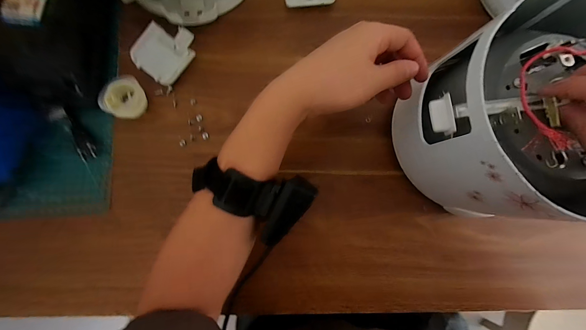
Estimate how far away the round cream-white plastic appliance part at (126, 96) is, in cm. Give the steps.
Endpoints: (97, 100), (147, 100)
Actual size ≈ 6.5 cm
Size in pixels = 147 - 97 = 50 px
Focal length ≈ 250 px
Depth = focal length × actual size / size in pixels = 250 × 6.5 / 50 = 32.5 cm
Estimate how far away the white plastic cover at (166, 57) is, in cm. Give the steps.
Endpoints: (184, 27), (147, 74)
Actual size ≈ 8.2 cm
Size in pixels = √((184 - 147)² + (74 - 27)²) = 60 px
Depth = focal length × actual size / size in pixels = 250 × 8.2 / 60 = 34.2 cm
